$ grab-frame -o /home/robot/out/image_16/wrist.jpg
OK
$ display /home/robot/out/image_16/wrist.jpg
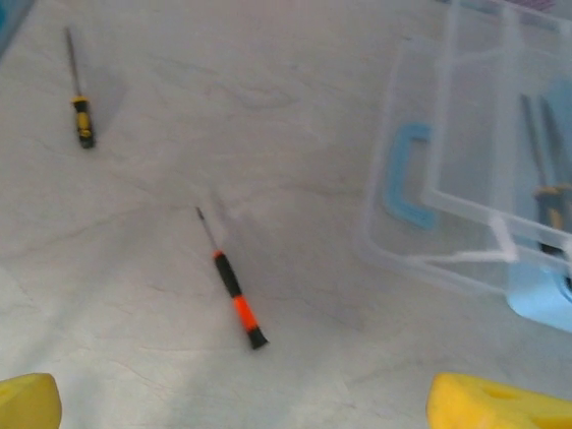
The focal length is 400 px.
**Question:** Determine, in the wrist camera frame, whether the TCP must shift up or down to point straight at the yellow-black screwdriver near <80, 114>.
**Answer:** Go up to aim at the yellow-black screwdriver near <80, 114>.

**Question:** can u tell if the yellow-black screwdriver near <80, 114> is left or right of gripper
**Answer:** Left, I think.

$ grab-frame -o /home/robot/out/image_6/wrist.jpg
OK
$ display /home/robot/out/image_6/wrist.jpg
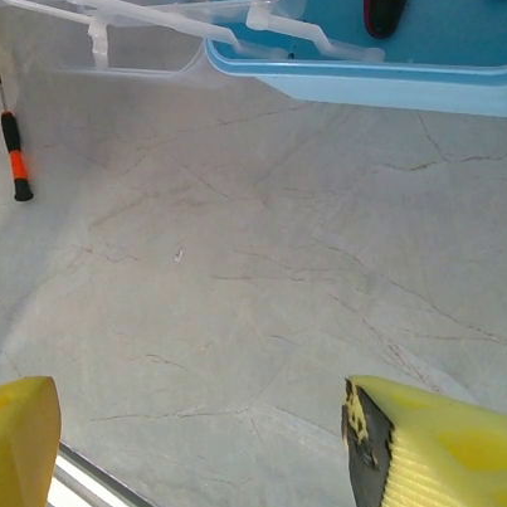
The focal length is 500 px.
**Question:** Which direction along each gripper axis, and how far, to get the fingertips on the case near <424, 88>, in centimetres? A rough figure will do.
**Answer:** Shift 9 centimetres right, 3 centimetres up and 13 centimetres forward.

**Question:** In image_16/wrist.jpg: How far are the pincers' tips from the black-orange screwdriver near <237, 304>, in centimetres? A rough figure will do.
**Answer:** roughly 26 centimetres

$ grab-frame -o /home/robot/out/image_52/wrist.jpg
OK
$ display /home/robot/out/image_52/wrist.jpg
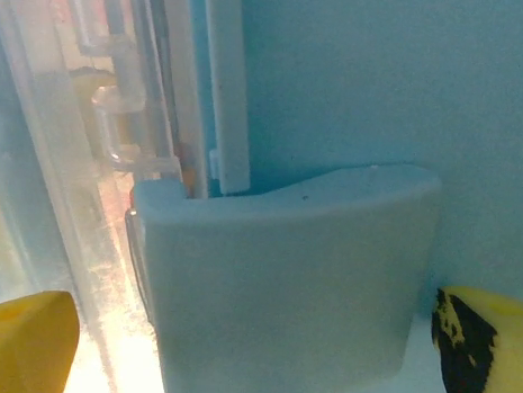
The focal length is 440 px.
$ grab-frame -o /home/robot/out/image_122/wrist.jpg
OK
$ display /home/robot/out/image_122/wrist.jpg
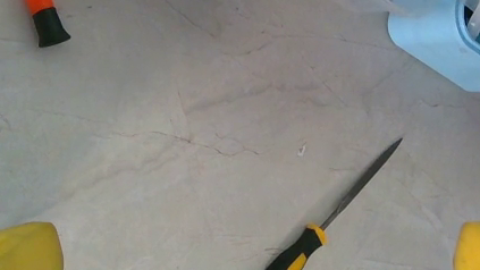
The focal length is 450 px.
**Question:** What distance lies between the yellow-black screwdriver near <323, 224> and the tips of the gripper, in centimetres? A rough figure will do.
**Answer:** The yellow-black screwdriver near <323, 224> is 25 centimetres away.

